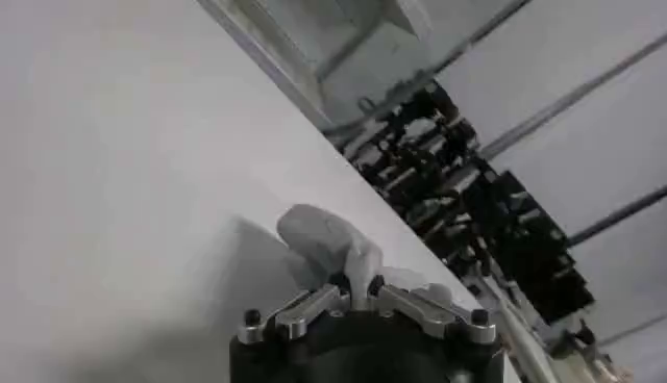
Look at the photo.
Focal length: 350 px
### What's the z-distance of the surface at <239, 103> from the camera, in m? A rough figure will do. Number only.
0.37

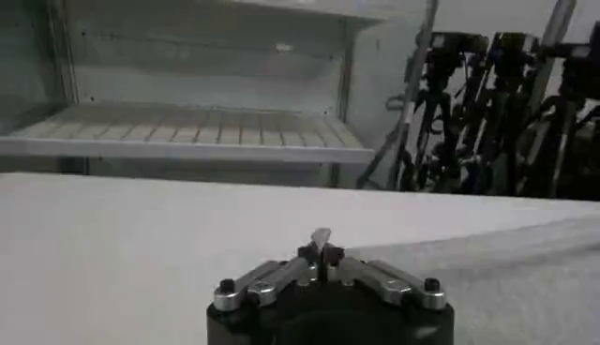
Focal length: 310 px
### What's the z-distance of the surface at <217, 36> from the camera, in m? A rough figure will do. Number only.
1.02

